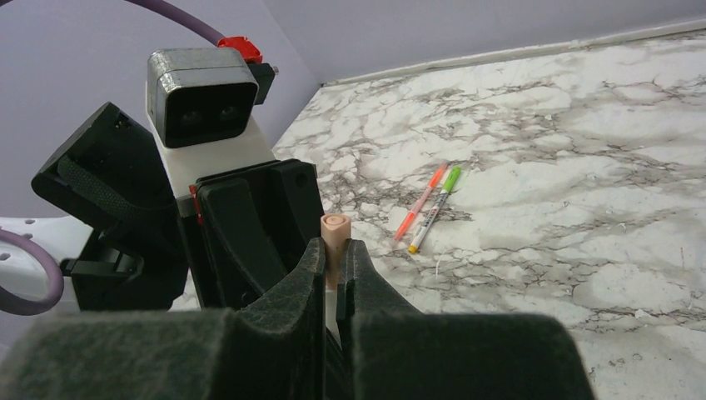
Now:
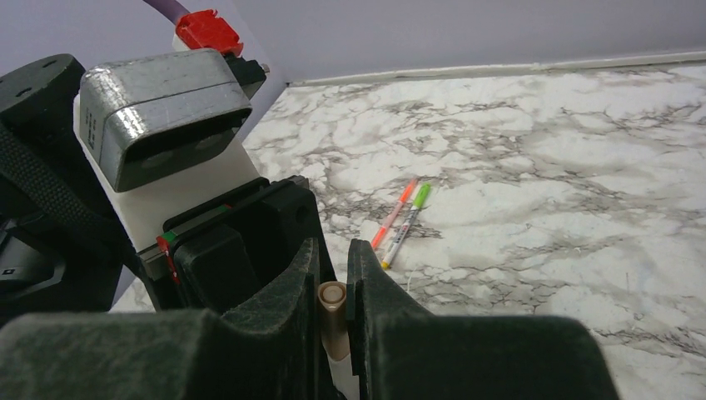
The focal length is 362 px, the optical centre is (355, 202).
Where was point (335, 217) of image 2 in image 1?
[364, 205]
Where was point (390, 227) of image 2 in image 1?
[419, 212]
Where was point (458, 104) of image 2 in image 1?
[490, 88]
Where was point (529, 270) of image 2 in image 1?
[566, 249]
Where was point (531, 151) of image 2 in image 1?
[569, 128]
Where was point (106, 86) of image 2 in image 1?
moved
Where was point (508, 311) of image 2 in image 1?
[542, 292]
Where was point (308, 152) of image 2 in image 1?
[339, 145]
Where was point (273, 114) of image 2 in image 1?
[307, 113]
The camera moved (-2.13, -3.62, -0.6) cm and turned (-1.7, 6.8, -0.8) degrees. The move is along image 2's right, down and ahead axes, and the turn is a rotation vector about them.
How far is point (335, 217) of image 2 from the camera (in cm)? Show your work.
Match in image 1: (364, 205)
Lens distortion: small
Corrected for the turn = (364, 205) rotated by (1.7, -6.8, 0.8) degrees = (321, 194)
Shift in y = 194 − 217 = -23 px
Pixels from centre = 194 − 202 = -8 px
Depth = (focal length × move down − pixels from centre × move ahead) ÷ shift = (362 × (-3.62) − (-8) × (-0.6)) ÷ (-23) = (-1310.44 − 4.8) ÷ (-23) = -1315.24 ÷ (-23) = 57.2 cm
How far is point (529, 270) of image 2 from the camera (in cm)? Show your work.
Match in image 1: (566, 249)
Lens distortion: small
Corrected for the turn = (566, 249) rotated by (1.7, -6.8, 0.8) degrees = (511, 238)
Shift in y = 238 − 270 = -32 px
Pixels from centre = 238 − 202 = 36 px
Depth = (focal length × move down − pixels from centre × move ahead) ÷ shift = (362 × (-3.62) − 36 × (-0.6)) ÷ (-32) = (-1310.44 − (-21.6)) ÷ (-32) = -1288.84 ÷ (-32) = 40.3 cm
